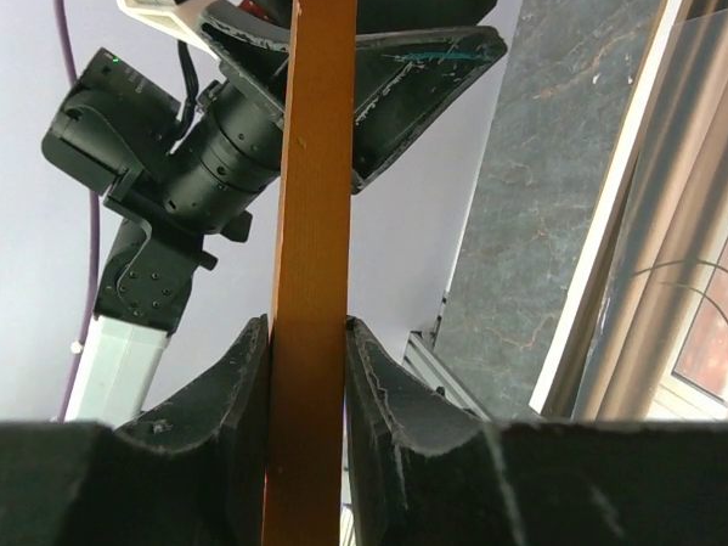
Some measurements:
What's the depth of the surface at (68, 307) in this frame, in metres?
About 0.732 metres.

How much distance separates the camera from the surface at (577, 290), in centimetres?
The surface at (577, 290) sits about 52.1 centimetres away.

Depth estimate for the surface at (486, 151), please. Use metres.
0.724 metres, roughly.

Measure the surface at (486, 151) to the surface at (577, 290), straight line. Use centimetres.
Somewhere around 27.4 centimetres.

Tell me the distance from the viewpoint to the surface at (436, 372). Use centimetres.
77.8 centimetres.

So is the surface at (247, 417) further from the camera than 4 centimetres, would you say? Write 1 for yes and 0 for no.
1

